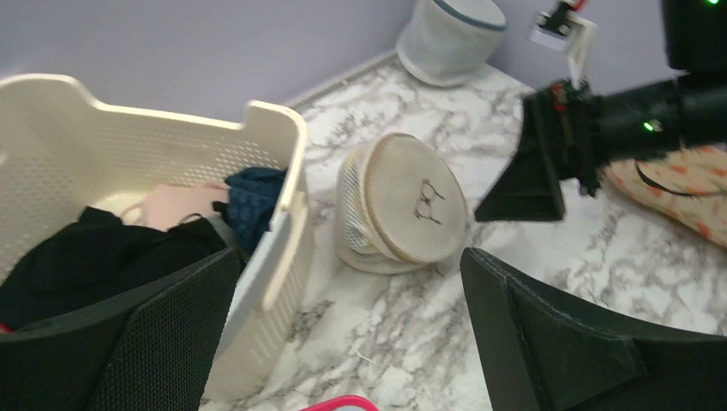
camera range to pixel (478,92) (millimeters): 703
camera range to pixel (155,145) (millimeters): 459
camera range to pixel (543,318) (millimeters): 83
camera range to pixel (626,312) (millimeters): 447
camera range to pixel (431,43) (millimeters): 652
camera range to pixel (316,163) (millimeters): 595
